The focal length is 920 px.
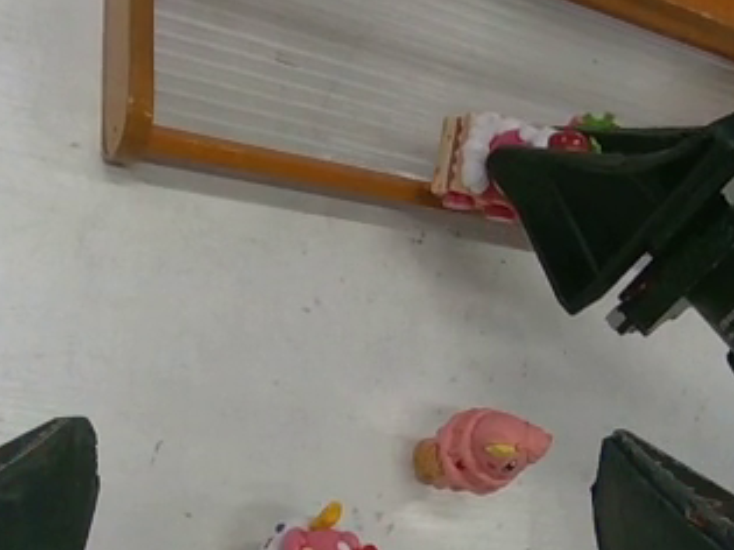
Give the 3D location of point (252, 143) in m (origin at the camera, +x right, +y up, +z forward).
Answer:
(-0.054, 0.062, 0.443)

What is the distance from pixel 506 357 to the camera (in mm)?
482

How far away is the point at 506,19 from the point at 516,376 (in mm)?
226

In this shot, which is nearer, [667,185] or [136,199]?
[667,185]

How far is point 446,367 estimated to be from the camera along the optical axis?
0.460m

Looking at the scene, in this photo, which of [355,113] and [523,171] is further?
[355,113]

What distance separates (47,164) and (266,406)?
0.453ft

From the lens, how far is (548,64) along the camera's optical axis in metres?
0.577

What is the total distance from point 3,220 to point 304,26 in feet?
0.632

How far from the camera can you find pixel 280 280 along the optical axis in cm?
42.7

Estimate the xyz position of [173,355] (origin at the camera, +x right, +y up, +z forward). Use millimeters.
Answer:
(-82, -34, 387)

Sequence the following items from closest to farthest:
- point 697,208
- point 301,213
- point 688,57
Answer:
point 697,208, point 301,213, point 688,57

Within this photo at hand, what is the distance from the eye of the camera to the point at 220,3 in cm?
46.1

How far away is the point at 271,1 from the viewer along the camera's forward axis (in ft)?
1.568

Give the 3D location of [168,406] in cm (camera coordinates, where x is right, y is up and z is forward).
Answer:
(-8.2, -5.5, 37.8)

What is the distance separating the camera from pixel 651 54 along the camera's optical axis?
0.638m

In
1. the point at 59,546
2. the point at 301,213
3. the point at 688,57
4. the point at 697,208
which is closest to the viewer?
the point at 59,546

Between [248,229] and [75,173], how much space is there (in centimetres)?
8.0

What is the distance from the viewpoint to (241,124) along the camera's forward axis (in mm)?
444

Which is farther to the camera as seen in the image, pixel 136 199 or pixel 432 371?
pixel 432 371

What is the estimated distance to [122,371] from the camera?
14.70 inches

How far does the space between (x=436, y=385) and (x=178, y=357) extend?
0.436ft

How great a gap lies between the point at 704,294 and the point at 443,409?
157mm
